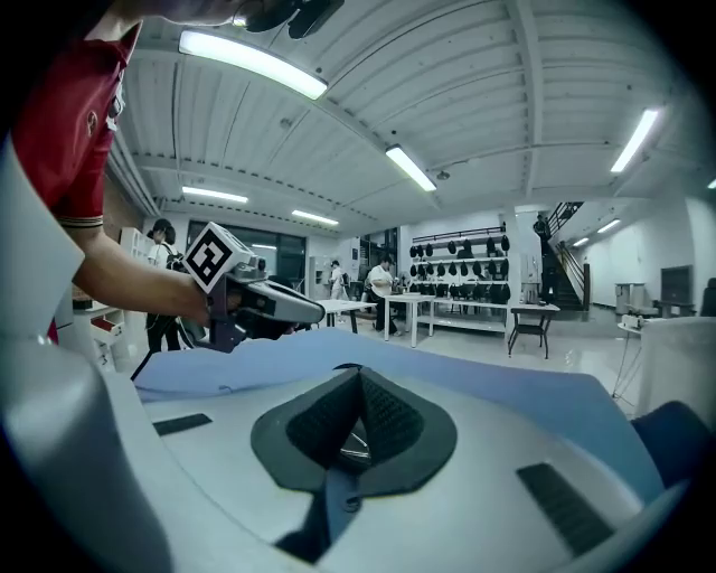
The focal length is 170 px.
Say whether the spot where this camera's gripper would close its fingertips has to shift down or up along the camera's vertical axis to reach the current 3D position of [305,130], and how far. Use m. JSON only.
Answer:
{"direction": "up", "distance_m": 2.062}

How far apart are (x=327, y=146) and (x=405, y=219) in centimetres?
316.1

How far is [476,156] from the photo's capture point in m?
1.89

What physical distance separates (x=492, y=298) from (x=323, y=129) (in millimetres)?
3770

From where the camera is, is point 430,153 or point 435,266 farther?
point 435,266

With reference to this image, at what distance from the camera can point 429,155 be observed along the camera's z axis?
2.10 meters

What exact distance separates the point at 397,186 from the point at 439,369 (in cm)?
354.5

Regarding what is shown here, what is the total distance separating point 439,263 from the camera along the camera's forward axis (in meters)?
3.24

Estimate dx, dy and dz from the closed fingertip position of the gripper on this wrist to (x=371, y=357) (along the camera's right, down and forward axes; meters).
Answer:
(0.035, 0.133, 0.302)

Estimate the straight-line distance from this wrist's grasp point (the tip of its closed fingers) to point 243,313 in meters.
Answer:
0.16

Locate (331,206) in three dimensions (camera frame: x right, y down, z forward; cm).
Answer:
(-71.7, -191.6, 390.2)

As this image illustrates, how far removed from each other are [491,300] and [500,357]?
1.22 m

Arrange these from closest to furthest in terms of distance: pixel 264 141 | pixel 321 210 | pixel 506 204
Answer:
1. pixel 264 141
2. pixel 506 204
3. pixel 321 210

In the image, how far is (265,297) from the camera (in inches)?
7.18

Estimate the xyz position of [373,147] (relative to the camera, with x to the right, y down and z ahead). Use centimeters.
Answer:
(15.7, -176.3, 181.5)

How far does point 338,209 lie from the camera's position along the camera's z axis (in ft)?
13.30

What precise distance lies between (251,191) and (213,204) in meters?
1.40

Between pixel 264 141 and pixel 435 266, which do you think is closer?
pixel 264 141

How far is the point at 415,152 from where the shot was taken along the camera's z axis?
208.9 cm

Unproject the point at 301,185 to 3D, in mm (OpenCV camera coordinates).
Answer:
(-1202, -2009, 3030)

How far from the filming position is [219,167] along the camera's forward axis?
2041 millimetres

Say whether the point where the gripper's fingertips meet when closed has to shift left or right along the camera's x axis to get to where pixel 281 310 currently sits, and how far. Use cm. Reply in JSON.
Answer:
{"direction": "left", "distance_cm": 8.8}

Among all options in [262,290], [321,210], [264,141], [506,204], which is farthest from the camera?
[321,210]

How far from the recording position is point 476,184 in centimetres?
264.8

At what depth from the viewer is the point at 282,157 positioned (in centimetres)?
215.5

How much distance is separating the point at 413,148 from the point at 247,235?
465.9 centimetres

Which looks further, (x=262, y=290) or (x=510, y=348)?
(x=510, y=348)
